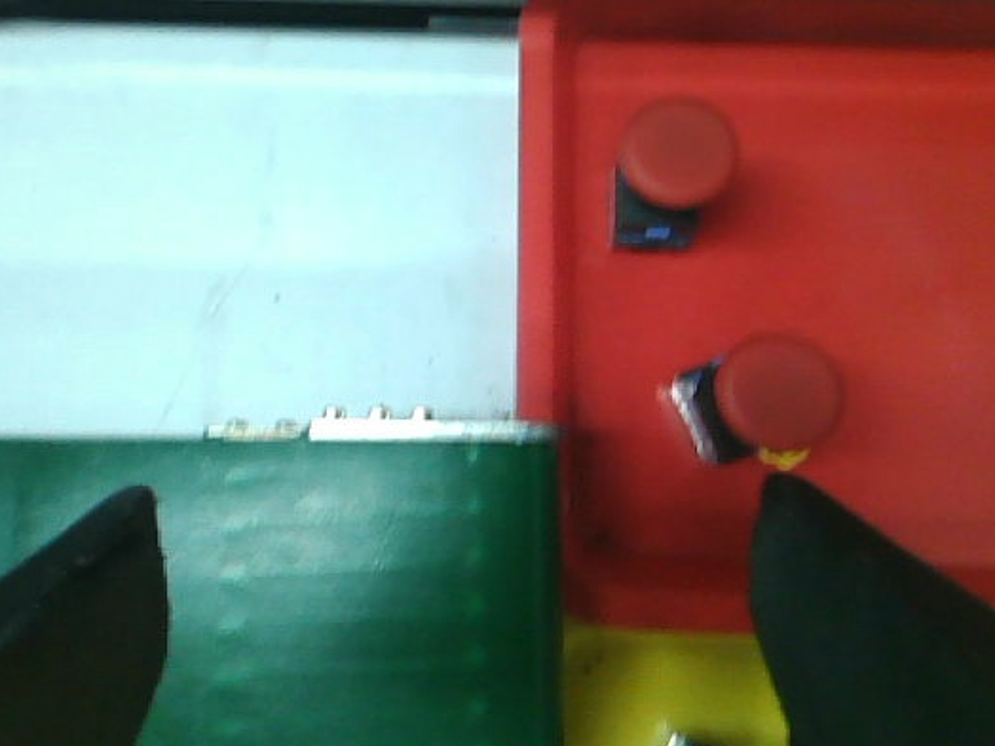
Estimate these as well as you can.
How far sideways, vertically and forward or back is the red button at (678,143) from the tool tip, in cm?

Right by 6.7 cm, up by 1.2 cm, forward by 20.1 cm

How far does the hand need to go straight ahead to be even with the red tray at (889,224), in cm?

~25.9 cm

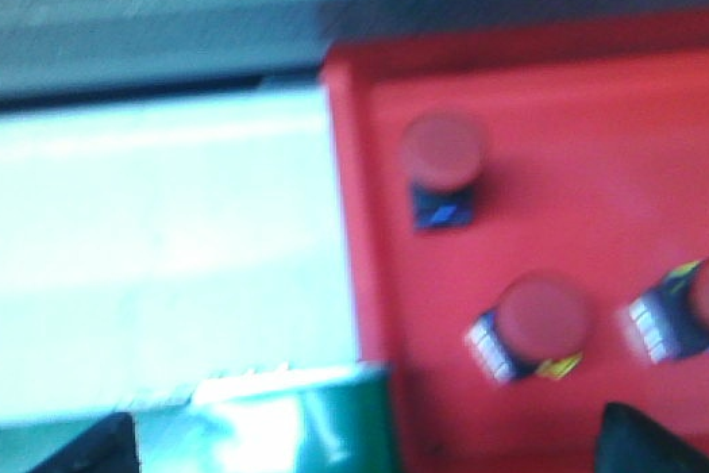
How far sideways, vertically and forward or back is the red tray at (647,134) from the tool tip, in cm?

Right by 14.8 cm, up by 1.6 cm, forward by 27.1 cm

